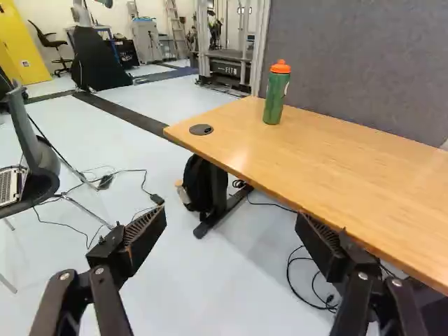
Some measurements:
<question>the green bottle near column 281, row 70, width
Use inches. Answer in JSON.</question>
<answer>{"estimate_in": 2.8}</answer>
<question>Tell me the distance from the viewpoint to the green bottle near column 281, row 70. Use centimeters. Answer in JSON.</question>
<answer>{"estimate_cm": 56.6}</answer>
